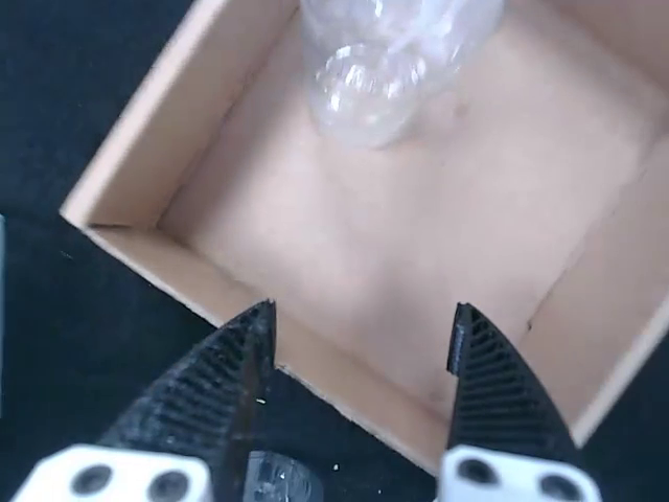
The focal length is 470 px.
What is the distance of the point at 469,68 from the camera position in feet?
0.565

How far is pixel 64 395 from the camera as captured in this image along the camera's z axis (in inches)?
7.32

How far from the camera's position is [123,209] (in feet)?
0.480

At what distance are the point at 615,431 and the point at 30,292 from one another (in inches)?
9.13

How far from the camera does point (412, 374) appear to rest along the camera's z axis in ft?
0.602

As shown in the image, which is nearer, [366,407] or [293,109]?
[366,407]

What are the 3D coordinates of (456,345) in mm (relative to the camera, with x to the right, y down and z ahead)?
(31, 24, 115)

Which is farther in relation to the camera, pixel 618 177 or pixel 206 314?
pixel 618 177

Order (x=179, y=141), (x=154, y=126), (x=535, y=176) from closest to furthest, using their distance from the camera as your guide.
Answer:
1. (x=154, y=126)
2. (x=179, y=141)
3. (x=535, y=176)

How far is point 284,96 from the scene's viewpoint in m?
0.173

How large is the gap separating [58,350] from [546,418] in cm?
17.4

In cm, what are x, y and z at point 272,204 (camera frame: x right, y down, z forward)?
(-2.1, -1.5, 17.7)

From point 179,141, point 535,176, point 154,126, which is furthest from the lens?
point 535,176

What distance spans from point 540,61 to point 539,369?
0.109m

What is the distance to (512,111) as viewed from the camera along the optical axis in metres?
0.174

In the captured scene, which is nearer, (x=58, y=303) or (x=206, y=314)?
(x=206, y=314)

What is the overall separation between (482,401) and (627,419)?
131 mm

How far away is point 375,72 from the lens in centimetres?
17.2

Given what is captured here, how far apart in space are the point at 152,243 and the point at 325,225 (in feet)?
0.201

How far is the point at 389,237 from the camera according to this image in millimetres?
178

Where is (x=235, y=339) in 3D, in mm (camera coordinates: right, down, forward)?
(-21, 21, 108)

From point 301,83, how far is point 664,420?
191 mm

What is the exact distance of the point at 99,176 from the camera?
0.416 ft
